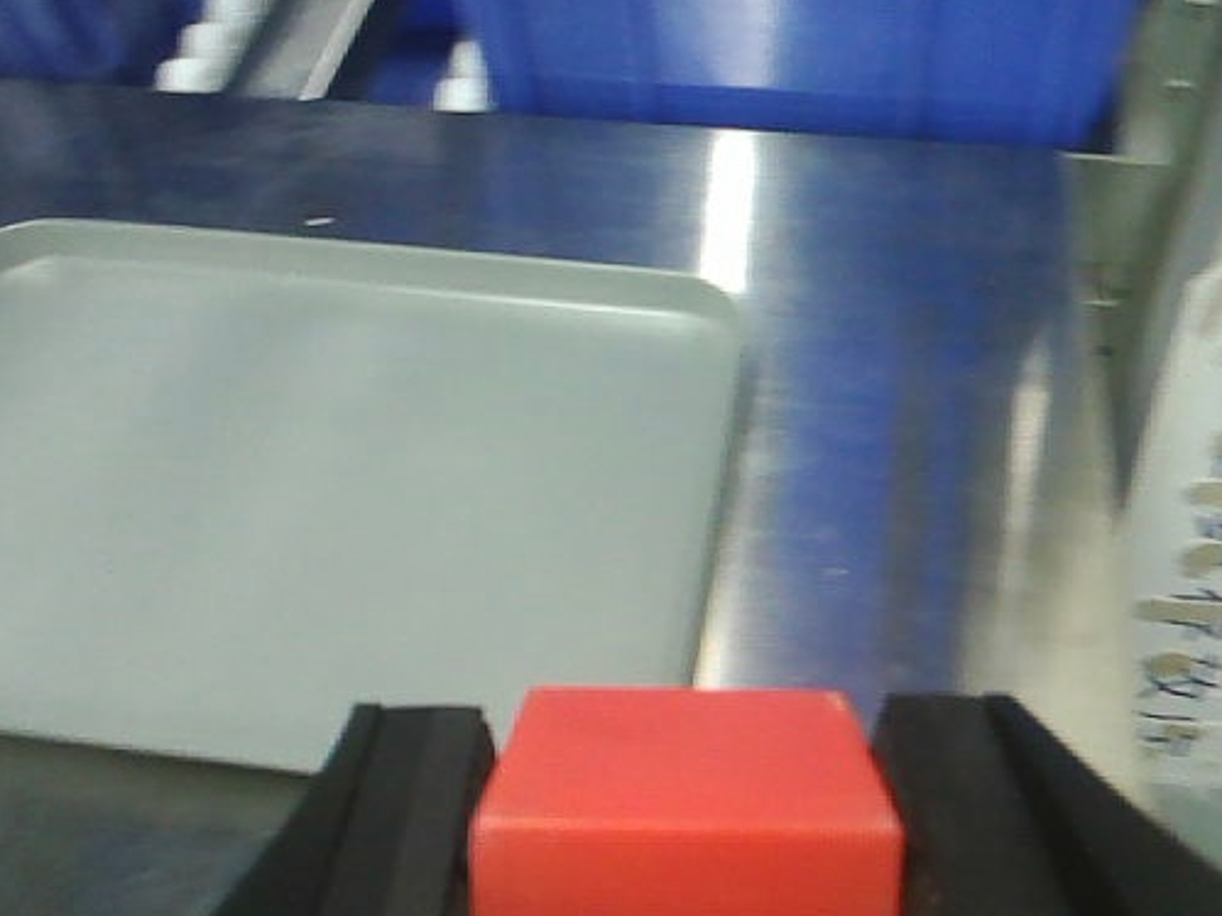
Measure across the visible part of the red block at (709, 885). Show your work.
True size ≈ 3.2 cm
Edges: (471, 885), (902, 885)
Apparent size = 902 - 471 = 431 px
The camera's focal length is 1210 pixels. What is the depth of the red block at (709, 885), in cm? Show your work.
Distance from the camera = focal length · true size / apparent size = 1210 · 3.2 / 431 = 9.0 cm
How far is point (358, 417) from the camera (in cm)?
44.8
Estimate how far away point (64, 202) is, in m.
0.58
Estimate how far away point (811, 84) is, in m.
0.57
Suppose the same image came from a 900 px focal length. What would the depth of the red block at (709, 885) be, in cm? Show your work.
Distance from the camera = focal length · true size / apparent size = 900 · 3.2 / 431 = 6.7 cm
